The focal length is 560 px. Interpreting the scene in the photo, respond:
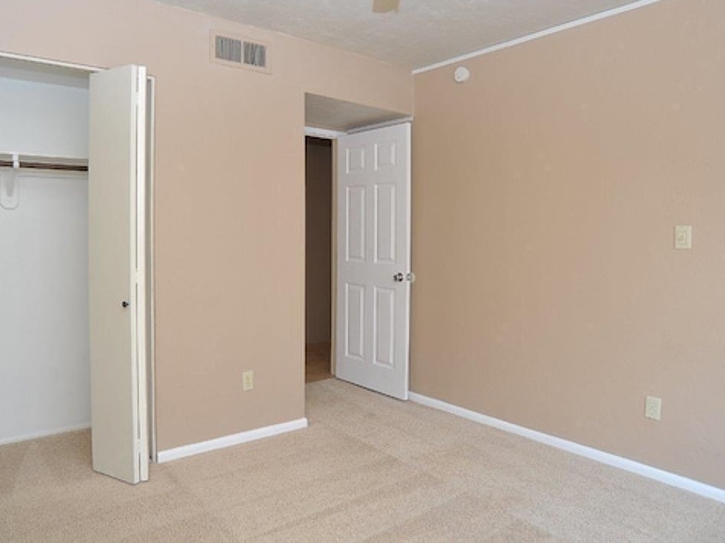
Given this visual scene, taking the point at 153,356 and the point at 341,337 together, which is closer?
the point at 153,356

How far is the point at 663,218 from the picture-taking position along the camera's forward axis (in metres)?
2.95

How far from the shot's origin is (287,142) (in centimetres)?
352

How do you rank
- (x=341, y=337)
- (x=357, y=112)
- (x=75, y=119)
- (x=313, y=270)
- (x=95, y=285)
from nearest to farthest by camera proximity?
(x=95, y=285) < (x=75, y=119) < (x=357, y=112) < (x=341, y=337) < (x=313, y=270)

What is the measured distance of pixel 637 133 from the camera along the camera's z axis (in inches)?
120

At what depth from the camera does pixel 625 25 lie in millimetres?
3053

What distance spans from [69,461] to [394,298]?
7.99ft

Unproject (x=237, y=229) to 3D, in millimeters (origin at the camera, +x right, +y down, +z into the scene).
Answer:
(-752, -251, 3310)

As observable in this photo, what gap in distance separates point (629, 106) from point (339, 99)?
1748 mm

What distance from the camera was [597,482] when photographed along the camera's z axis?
2948mm

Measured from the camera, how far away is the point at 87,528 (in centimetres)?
232

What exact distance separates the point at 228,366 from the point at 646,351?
91.4 inches

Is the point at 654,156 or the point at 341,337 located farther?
the point at 341,337

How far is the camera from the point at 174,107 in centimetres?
302

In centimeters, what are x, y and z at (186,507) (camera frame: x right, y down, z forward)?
(-81, 109, 255)

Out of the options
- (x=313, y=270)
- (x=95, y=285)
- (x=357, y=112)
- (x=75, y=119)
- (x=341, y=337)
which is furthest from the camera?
(x=313, y=270)

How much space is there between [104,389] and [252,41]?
215 cm

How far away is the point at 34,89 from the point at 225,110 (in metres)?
1.16

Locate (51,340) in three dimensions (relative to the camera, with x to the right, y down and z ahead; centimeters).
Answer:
(-195, 43, 339)

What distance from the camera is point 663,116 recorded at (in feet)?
9.64

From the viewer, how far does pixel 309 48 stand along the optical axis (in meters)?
3.56

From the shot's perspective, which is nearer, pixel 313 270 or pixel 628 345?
pixel 628 345

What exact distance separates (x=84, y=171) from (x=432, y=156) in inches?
93.2
